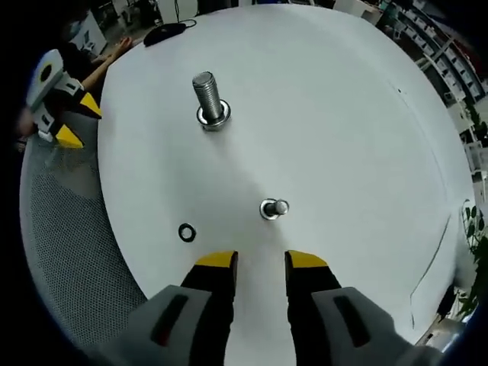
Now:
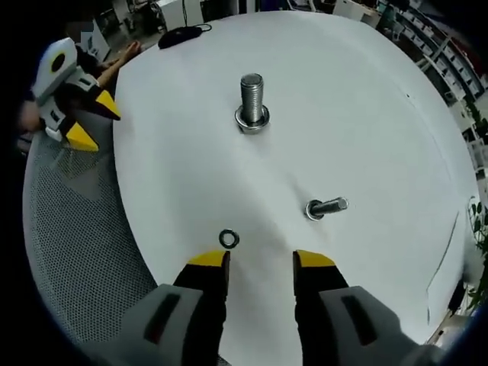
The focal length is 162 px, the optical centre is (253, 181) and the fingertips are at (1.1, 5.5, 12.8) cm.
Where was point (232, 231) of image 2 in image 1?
[190, 226]
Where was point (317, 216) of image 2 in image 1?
[270, 216]
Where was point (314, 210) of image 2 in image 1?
[267, 209]
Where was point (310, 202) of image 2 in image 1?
[265, 201]
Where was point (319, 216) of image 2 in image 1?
[271, 215]
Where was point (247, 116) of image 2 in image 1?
[207, 114]
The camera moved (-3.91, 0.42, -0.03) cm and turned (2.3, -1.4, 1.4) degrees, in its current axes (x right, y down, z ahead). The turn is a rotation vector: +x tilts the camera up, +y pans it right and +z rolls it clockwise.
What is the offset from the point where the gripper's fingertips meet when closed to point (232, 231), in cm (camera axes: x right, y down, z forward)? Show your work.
Same point in image 1: (190, 226)
Lens distortion: too large to triangulate
Depth ≈ 15.0 cm
Right of the camera ≈ -2.1 cm
Down from the camera ≈ 4.9 cm
From the fingertips = (right, down, depth) − fingertips = (-2.1, 4.9, 15.0) − (1.1, 5.5, 12.8) = (-3.2, -0.6, 2.2) cm
Would closing now pinch that exact spot? no
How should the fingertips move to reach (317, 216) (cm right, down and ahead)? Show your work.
Same point in image 1: (270, 216)
Lens distortion: too large to triangulate
Depth ≈ 14.3 cm
Right of the camera ≈ 6.1 cm
Down from the camera ≈ 3.4 cm
From the fingertips = (right, down, depth) − fingertips = (6.1, 3.4, 14.3) − (1.1, 5.5, 12.8) = (5.0, -2.1, 1.5) cm
Would closing now pinch that exact spot? no
